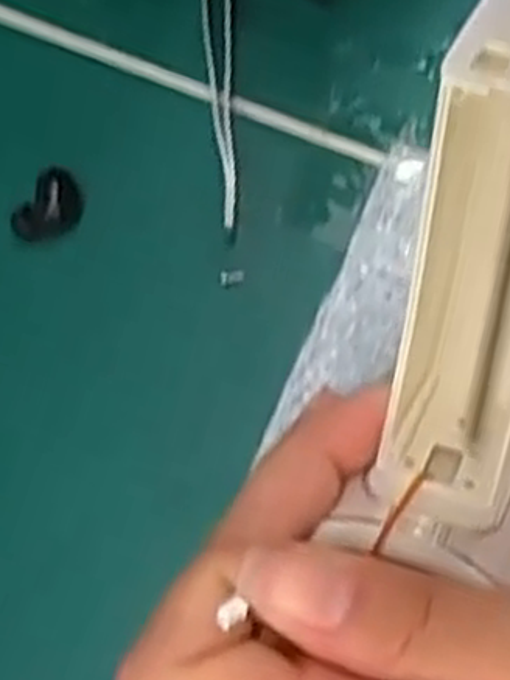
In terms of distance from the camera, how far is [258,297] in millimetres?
328

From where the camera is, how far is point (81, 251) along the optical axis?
13.35 inches

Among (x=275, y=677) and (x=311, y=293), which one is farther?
(x=311, y=293)

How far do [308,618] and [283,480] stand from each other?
1.44 inches

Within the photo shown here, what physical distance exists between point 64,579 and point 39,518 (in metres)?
0.019

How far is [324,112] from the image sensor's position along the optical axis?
0.335 metres

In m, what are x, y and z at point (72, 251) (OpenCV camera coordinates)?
(-0.051, -0.025, 0.339)

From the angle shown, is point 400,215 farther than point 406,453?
Yes

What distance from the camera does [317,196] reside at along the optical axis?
330 mm

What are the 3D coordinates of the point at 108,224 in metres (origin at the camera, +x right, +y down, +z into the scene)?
(-0.041, -0.032, 0.339)

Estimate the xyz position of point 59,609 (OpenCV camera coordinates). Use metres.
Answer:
(-0.052, 0.073, 0.315)

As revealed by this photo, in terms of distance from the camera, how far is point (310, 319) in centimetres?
32.4

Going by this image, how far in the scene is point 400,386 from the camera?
0.237 meters

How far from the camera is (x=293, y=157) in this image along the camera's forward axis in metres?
0.334

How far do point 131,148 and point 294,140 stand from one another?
1.83 inches

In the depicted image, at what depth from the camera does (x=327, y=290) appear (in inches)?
12.71

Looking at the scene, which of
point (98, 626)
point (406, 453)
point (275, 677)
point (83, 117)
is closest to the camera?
point (275, 677)

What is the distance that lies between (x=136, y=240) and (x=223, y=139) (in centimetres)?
3.8

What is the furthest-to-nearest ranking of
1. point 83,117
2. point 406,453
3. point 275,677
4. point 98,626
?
point 83,117 > point 98,626 > point 406,453 > point 275,677

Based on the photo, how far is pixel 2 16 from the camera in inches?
13.95

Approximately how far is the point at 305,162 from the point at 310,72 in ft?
0.086
